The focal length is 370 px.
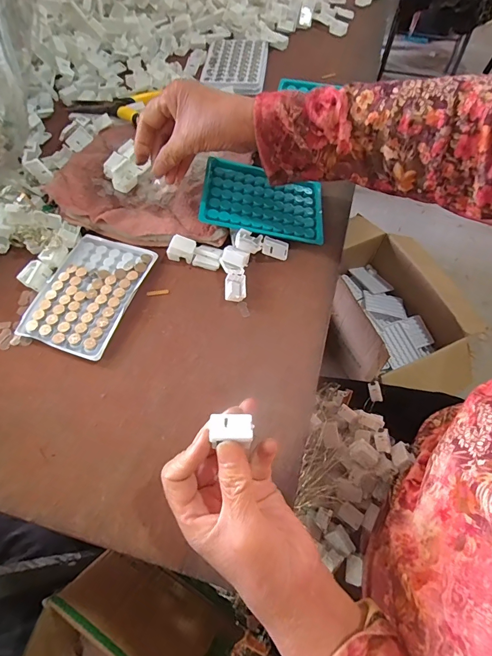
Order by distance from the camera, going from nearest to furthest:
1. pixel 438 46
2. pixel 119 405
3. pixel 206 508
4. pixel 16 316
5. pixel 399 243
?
pixel 206 508 → pixel 119 405 → pixel 16 316 → pixel 399 243 → pixel 438 46

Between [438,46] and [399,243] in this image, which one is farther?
[438,46]

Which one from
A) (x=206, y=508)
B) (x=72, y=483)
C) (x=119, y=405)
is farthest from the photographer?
(x=119, y=405)

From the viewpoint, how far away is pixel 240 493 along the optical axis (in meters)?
0.217

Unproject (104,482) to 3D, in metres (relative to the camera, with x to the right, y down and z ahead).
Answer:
(-0.112, 0.122, 0.292)

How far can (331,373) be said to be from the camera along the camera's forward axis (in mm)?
1146

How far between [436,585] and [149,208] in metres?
0.414

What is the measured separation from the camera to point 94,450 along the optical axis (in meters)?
0.303

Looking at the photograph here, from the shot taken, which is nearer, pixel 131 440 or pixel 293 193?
pixel 131 440

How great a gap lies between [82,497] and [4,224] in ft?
0.974

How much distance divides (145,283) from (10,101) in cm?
25.6

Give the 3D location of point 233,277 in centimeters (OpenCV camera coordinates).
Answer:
(-1.3, -5.0, 36.6)

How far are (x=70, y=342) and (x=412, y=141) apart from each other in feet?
1.122

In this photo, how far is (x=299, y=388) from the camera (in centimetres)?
32.1

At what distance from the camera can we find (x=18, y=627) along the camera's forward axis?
0.622 m

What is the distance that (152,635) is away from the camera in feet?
1.490

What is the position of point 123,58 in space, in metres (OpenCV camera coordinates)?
(-0.192, -0.423, 0.577)

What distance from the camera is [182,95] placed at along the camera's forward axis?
326mm

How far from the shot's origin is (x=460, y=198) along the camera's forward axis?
0.314 m

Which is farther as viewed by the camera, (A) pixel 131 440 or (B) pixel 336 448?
(B) pixel 336 448

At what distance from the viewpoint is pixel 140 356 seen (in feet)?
1.118

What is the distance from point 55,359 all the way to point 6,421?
0.211ft

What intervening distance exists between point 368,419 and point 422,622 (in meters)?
0.192
